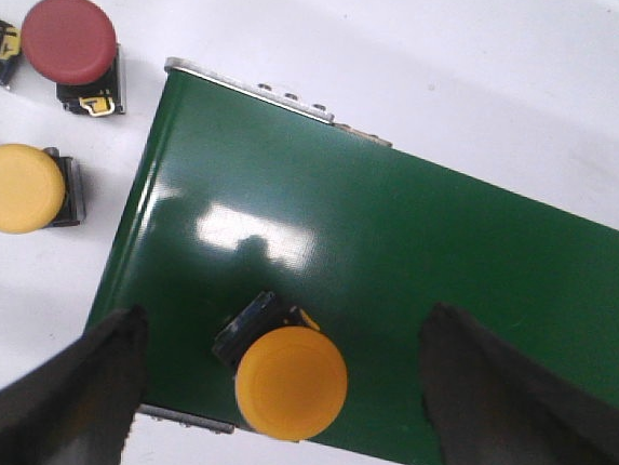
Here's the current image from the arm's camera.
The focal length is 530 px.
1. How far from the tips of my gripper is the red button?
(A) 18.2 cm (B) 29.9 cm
A
